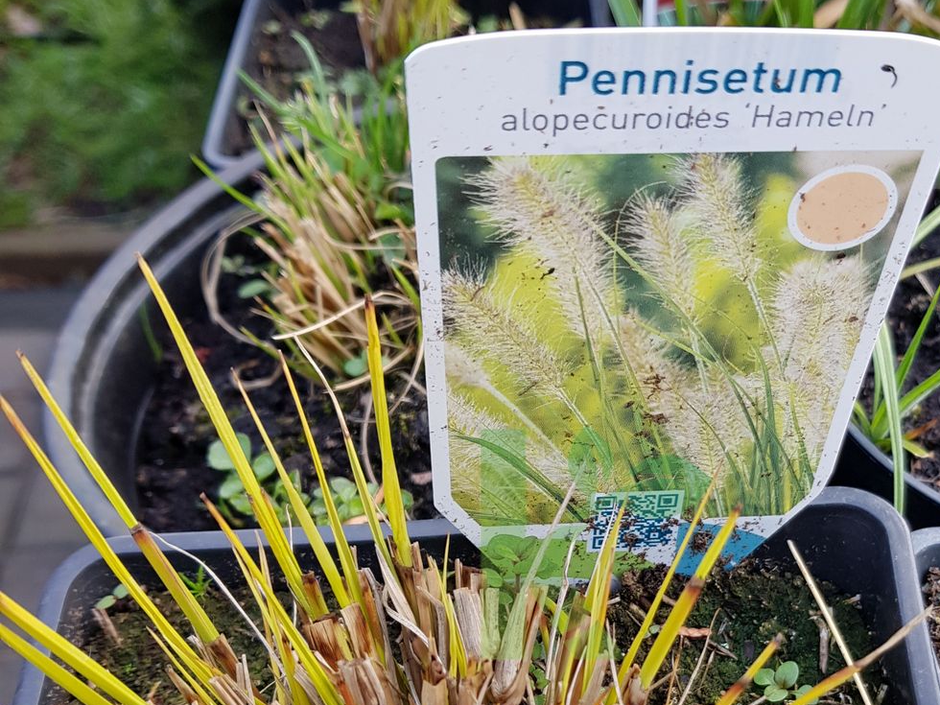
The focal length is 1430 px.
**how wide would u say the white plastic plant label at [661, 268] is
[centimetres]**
7.3 cm

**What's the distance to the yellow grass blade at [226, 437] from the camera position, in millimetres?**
173 mm

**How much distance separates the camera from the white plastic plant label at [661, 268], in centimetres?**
18.4 cm

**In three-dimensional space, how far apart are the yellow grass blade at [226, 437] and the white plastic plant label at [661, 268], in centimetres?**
5.9 cm

